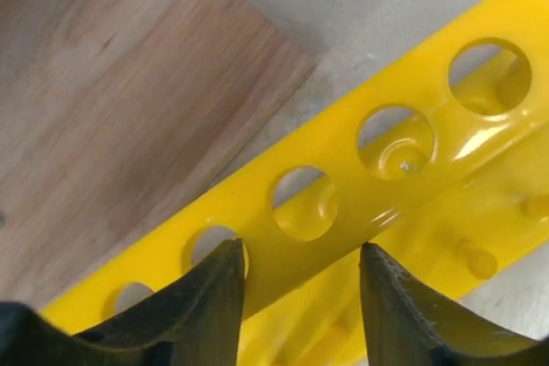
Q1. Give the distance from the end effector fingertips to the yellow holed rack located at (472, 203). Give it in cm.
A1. Roughly 7.8 cm.

